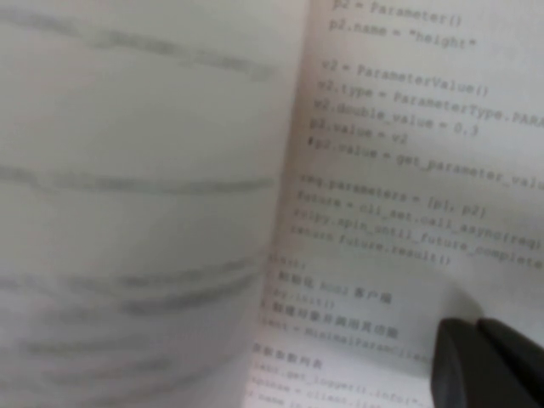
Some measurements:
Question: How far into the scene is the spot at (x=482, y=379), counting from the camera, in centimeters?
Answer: 8.7 cm.

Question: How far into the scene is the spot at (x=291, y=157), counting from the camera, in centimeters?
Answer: 11.7 cm.

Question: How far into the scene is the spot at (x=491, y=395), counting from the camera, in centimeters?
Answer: 8.2 cm.

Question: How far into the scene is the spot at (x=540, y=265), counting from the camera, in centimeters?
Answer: 11.1 cm.

